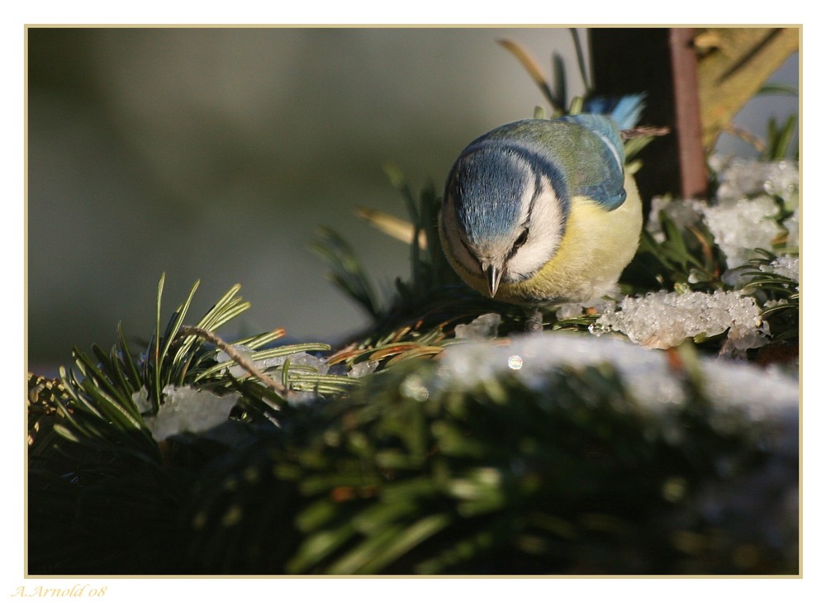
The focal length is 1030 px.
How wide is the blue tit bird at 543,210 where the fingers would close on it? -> 50 mm
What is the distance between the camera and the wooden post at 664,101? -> 268 mm
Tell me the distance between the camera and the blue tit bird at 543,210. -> 263 mm
